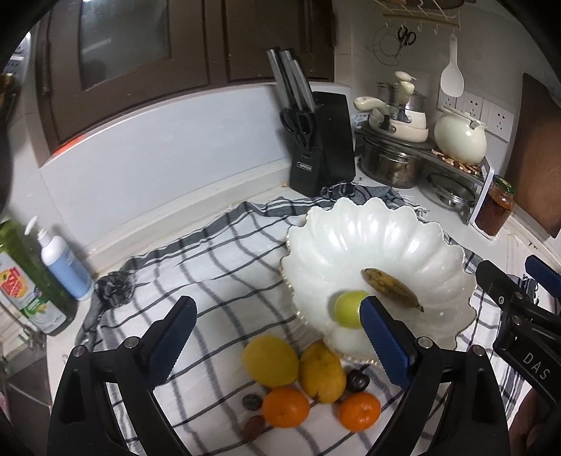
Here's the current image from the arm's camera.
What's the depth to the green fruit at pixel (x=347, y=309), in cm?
~22.9 cm
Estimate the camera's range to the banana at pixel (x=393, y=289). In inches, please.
~10.2 in
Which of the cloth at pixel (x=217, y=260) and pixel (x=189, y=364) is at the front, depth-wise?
Pixel (x=189, y=364)
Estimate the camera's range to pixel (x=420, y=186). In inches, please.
~21.1 in
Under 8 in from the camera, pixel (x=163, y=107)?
Nope
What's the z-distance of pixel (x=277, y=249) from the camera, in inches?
~14.4 in
